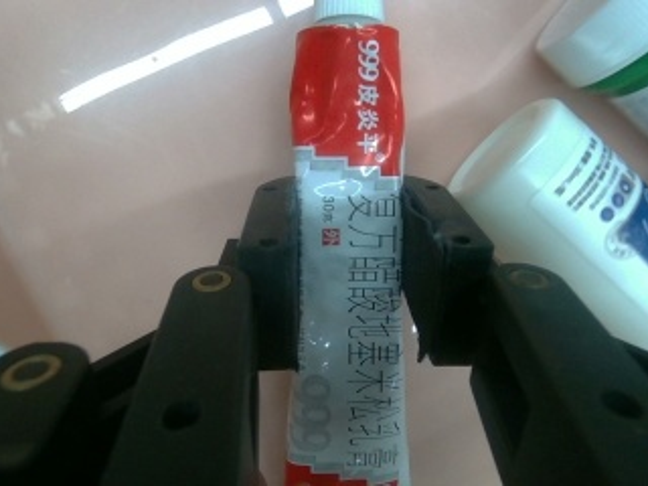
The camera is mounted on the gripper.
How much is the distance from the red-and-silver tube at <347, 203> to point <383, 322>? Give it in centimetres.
2.7 centimetres

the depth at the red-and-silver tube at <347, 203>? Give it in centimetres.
9.0 centimetres

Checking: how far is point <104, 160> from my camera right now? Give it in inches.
4.2 inches

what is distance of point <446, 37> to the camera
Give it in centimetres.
10.6 centimetres

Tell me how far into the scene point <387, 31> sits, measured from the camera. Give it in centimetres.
8.7 centimetres

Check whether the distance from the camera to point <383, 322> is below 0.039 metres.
No

